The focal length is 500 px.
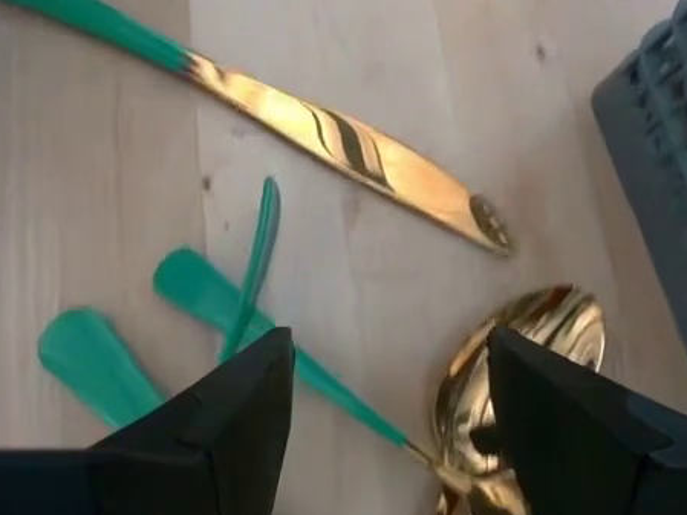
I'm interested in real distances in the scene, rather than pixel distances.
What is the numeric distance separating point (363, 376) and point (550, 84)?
135 mm

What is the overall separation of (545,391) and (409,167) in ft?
0.37

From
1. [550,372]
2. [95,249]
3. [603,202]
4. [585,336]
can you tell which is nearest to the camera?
[550,372]

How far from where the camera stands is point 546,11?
0.20 meters

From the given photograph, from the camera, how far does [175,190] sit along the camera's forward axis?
0.558 feet

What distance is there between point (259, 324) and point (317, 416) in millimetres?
35

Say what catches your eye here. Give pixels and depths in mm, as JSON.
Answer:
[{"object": "knife", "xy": [337, 139], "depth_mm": 177}, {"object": "gold spoon", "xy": [546, 321], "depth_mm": 140}]

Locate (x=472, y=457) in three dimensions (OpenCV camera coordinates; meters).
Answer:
(0.036, 0.057, 0.140)

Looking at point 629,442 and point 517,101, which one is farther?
point 517,101

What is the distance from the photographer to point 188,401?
6.9 centimetres

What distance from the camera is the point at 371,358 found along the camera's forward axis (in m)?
0.17

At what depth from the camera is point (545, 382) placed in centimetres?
7.9

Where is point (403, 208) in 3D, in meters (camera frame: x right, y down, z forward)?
(0.021, -0.018, 0.179)

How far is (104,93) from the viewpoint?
0.576 feet

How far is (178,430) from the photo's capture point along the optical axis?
0.202 ft

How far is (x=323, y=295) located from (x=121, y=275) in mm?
67

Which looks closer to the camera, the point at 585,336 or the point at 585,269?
the point at 585,336

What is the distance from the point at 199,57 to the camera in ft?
0.58
